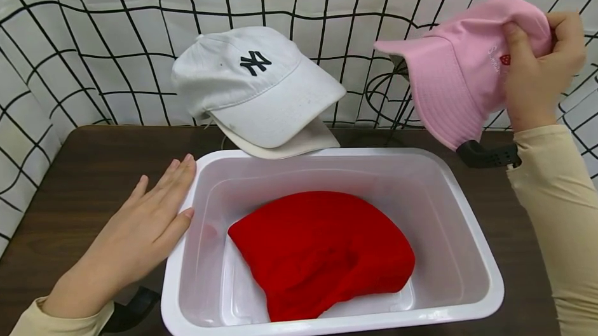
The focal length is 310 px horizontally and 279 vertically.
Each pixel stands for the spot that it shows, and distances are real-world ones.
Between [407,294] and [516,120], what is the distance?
12.68 inches

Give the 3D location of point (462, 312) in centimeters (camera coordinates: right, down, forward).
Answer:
(15.9, 15.6, 30.5)

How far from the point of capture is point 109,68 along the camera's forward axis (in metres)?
0.539

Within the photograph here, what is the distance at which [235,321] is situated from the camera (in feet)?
1.436

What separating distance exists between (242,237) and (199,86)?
9.73 inches

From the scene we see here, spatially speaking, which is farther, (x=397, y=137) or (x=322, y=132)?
(x=397, y=137)

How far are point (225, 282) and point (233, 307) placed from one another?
40mm

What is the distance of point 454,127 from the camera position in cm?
35.0

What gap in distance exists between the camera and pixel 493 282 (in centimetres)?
31.9

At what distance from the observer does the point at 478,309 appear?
30.4 centimetres

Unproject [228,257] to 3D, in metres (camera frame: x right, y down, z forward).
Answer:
(-0.107, 0.150, 0.490)

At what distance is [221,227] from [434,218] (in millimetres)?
309

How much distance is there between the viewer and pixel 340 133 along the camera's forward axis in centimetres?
69.6

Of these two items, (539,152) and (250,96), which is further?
(250,96)

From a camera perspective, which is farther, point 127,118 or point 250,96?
point 127,118

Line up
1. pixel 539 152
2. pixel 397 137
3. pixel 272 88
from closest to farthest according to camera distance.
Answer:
pixel 539 152 → pixel 272 88 → pixel 397 137

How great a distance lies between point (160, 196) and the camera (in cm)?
33.4

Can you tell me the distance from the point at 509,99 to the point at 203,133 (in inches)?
20.55

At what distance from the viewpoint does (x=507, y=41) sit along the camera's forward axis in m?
0.308

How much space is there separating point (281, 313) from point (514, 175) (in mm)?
331

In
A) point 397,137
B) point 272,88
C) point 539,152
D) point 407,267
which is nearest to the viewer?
point 539,152

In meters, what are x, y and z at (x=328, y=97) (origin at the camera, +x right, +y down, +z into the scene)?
(0.036, -0.097, 0.377)

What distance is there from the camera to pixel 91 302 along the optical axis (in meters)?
0.286
